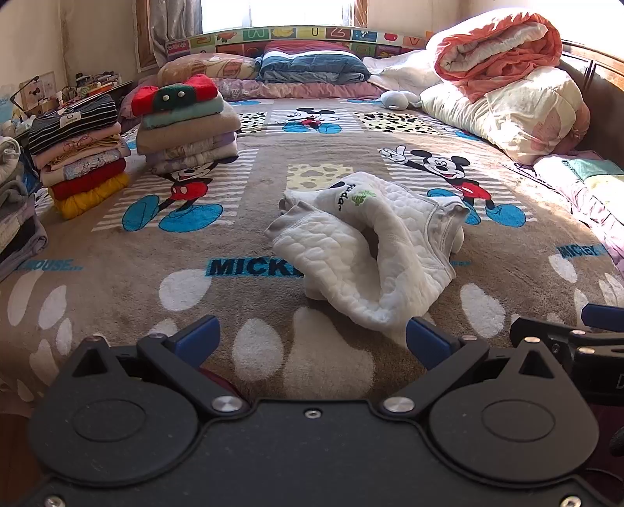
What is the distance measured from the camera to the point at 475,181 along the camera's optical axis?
0.58 metres

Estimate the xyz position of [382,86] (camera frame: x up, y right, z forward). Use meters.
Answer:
(0.819, 0.343, 1.244)

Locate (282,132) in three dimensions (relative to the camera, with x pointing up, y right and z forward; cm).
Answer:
(34.7, -9.1, 79.7)

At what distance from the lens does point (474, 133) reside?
32.80 inches

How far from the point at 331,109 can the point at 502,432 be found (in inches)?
46.00

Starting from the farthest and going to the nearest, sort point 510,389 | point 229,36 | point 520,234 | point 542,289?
1. point 229,36
2. point 520,234
3. point 542,289
4. point 510,389

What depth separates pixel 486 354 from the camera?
0.258 ft

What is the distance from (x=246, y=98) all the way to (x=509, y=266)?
130.1 cm

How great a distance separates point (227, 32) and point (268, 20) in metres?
0.28

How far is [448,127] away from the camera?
0.91m

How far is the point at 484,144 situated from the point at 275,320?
885 millimetres

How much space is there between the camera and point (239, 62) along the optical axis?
1.25 m

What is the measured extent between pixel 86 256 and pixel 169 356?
43.9cm

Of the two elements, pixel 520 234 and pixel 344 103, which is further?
pixel 344 103

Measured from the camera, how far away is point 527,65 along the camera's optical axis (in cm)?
62.7

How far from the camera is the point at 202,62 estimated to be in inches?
47.93

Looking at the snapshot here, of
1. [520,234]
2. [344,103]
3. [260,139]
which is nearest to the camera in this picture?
[520,234]

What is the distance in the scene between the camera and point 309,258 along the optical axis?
0.957 feet

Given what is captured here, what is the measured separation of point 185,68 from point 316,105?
786mm

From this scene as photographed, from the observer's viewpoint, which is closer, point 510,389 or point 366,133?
point 510,389

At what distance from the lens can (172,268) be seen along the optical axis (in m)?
0.36

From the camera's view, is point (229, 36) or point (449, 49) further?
point (229, 36)

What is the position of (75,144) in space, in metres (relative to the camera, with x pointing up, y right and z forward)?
(0.209, -0.464, 0.393)
